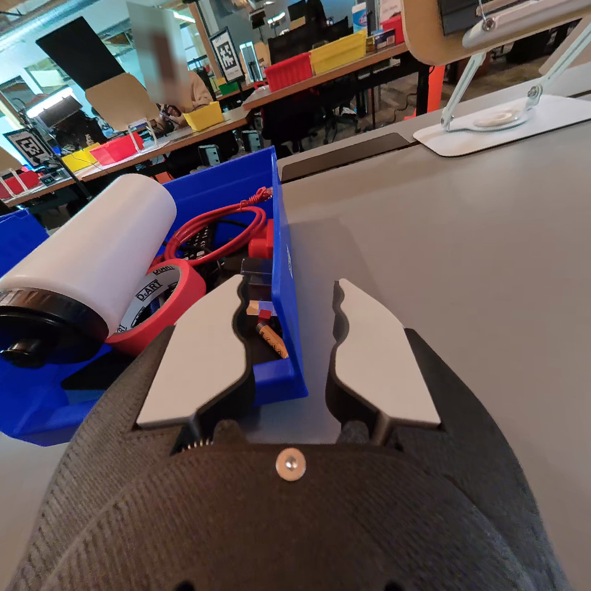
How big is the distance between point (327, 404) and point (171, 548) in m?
0.051

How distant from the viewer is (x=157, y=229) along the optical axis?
0.244 metres

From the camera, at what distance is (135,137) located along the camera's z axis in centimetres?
163.5

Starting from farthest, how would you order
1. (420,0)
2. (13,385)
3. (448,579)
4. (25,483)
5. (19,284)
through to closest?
(420,0)
(25,483)
(13,385)
(19,284)
(448,579)

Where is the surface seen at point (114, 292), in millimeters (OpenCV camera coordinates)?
(-133, -2, 181)

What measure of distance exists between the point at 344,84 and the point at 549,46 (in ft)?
12.269

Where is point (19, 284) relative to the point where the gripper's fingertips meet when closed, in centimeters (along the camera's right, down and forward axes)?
(-16.5, 0.2, 0.6)

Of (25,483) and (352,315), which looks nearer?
(352,315)

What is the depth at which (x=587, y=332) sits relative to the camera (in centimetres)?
16.2

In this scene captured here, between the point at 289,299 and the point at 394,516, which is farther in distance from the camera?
the point at 289,299

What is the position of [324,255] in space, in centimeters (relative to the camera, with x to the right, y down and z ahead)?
(3.5, -4.8, 29.8)

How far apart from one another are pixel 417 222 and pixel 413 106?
391.0 cm

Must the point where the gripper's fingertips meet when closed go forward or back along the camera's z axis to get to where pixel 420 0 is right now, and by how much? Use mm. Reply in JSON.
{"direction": "forward", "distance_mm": 137}

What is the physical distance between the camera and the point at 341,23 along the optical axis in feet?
6.800

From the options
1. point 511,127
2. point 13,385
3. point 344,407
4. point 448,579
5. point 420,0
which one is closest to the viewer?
point 448,579

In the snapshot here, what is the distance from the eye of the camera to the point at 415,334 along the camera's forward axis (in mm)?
88

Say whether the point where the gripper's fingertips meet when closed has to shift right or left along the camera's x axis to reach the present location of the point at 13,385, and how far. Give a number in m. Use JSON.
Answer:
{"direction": "left", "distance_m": 0.195}

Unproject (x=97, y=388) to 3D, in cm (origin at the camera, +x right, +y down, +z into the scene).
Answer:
(-14.9, 7.0, 18.7)

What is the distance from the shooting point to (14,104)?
484.9 cm

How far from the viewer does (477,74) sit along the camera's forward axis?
3.259 meters

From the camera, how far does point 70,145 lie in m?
2.282

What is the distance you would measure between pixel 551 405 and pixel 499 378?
0.082 feet

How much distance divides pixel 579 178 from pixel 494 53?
220.89 inches

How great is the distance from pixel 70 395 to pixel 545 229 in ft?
1.426

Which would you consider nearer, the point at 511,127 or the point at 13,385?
the point at 13,385

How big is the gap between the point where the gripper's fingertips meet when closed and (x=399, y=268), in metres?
0.150

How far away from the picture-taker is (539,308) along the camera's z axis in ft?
0.595
